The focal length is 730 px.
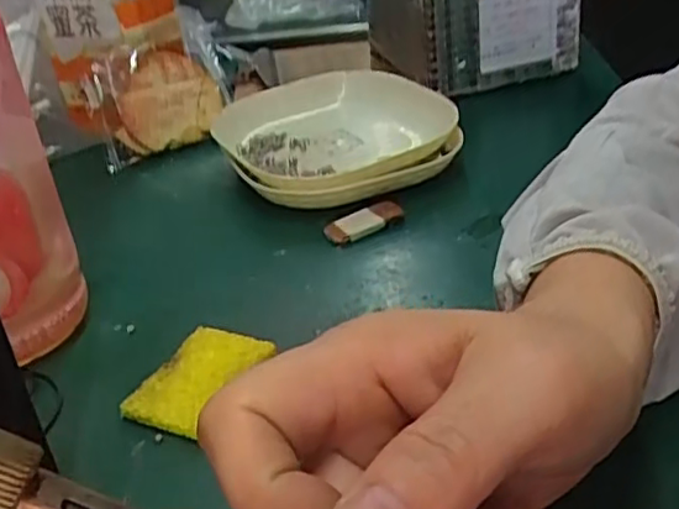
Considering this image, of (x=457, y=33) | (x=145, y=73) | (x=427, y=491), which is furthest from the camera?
(x=457, y=33)

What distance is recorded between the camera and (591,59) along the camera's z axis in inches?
24.33

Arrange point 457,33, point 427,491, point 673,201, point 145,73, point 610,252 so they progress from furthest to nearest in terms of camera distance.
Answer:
point 457,33 → point 145,73 → point 673,201 → point 610,252 → point 427,491

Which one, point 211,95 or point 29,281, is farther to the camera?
point 211,95

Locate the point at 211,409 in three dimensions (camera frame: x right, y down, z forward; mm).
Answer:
(-28, 33, 157)

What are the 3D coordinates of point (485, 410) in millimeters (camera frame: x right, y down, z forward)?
(30, 32, 150)

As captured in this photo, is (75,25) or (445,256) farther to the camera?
(75,25)

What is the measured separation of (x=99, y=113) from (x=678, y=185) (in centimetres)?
38.0

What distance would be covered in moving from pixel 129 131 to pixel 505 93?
11.49 inches

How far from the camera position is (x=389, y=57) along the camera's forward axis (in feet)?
2.02

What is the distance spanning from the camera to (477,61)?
0.56m

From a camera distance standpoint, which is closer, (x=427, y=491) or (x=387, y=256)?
(x=427, y=491)

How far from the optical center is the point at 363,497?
0.462 feet

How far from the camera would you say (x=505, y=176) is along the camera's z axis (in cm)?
59.9

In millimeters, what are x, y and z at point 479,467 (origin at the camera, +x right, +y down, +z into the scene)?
(28, 42, 144)

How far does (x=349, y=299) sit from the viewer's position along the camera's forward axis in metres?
0.35

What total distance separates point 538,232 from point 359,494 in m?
0.16

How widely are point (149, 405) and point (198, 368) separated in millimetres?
26

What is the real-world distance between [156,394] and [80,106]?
0.32m

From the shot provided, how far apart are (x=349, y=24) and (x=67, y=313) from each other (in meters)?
0.53

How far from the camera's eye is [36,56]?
1.776ft

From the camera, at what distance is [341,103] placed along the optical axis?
51.7 centimetres

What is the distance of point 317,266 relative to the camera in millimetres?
376
